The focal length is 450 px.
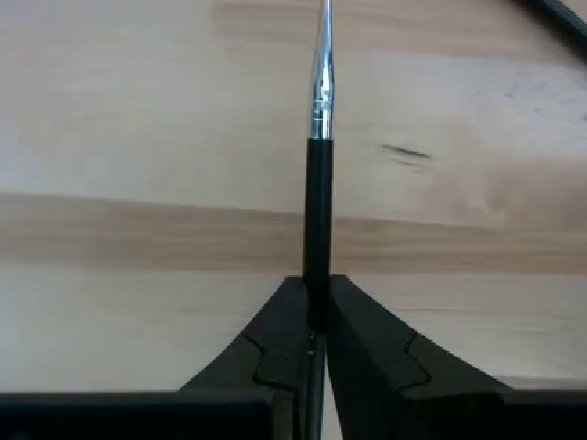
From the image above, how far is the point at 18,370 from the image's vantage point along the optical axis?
138mm

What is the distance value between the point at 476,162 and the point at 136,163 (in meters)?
0.096

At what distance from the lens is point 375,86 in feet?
0.407

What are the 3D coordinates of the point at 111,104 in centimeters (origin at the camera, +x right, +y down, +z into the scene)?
(-5.1, -3.2, 12.4)

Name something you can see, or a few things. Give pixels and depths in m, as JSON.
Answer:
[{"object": "thin dark-handled paintbrush", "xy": [317, 159], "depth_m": 0.103}]

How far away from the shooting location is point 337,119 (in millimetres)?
125

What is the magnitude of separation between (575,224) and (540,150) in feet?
0.080

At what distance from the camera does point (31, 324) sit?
0.135 metres

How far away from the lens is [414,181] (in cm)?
12.9

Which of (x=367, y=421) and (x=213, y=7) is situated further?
(x=213, y=7)

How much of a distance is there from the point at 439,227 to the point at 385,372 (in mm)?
75

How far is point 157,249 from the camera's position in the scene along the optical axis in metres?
0.131

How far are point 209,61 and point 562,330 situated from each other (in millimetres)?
129

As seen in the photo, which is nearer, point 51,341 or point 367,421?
point 367,421

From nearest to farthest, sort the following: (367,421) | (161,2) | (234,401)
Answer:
(234,401) → (367,421) → (161,2)

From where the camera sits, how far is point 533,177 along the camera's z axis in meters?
0.129

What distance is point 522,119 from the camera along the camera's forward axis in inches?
4.95

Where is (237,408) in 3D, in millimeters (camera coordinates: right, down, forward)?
(-4, 14, 34)
